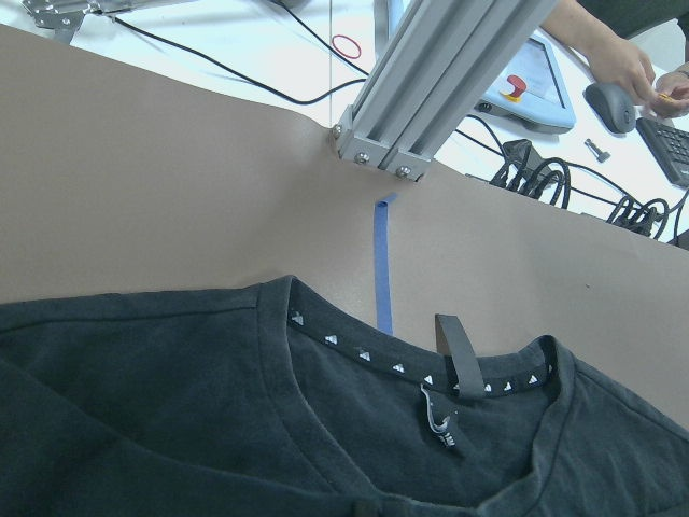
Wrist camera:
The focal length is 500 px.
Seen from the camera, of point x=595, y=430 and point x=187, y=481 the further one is point x=595, y=430.
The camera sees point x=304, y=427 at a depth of 23.4cm.
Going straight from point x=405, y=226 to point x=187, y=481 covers 20.8cm.
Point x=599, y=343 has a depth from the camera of 36.5cm.
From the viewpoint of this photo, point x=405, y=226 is 34.3cm away.
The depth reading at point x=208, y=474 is 21.0cm.
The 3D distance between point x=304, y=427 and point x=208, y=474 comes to 4.7cm.
